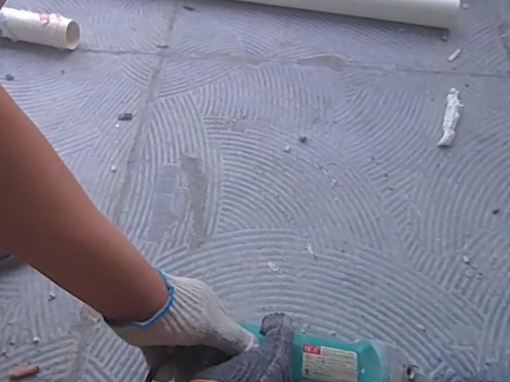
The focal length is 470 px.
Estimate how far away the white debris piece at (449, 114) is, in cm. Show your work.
Edge pixels: (457, 89), (445, 147)
Actual span: about 9.1 cm
Span in pixels = sqrt((457 - 445)^2 + (147 - 89)^2) = 59 px
Distance from the camera = focal length * actual span / span in pixels = 470 * 9.1 / 59 = 72.5 cm
